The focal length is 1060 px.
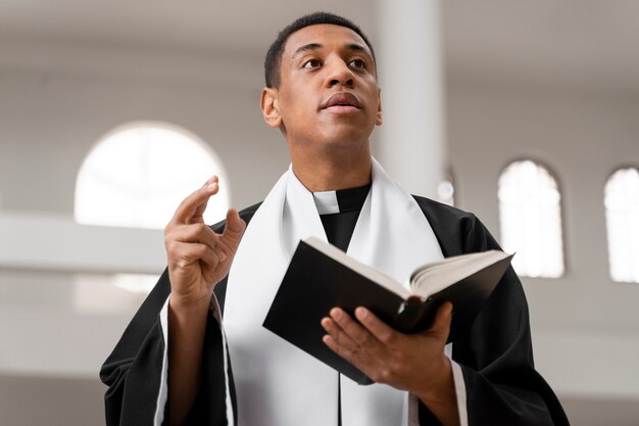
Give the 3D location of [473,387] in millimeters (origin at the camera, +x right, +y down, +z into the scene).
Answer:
(365, 415, 2516)

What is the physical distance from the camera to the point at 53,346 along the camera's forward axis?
944 centimetres

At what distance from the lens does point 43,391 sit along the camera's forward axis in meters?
10.7

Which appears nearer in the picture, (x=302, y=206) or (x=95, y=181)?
(x=302, y=206)

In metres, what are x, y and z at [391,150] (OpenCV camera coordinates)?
(0.62, -0.54, 9.14)

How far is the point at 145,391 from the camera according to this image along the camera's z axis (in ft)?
8.82

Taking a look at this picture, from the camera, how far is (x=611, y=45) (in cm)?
1445

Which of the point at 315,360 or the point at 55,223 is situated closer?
the point at 315,360

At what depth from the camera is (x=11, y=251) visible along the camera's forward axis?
31.6 ft

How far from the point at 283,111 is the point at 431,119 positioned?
20.0 feet

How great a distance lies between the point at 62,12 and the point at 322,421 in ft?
37.8

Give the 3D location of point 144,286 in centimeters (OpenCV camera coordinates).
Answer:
(-226, 95, 1364)

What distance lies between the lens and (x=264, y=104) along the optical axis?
3.45 meters

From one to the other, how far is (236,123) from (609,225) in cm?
550

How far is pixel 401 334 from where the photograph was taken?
2.31 m

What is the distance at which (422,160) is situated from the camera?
902 centimetres

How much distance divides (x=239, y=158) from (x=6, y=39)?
3.42 m

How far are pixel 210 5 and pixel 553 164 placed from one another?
543 centimetres

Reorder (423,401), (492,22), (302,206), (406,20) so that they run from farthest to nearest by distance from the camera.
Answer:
(492,22) > (406,20) > (302,206) > (423,401)

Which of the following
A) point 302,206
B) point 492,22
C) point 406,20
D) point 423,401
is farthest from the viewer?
point 492,22

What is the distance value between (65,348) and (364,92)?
6968 millimetres

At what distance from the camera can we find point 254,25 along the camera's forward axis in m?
13.9
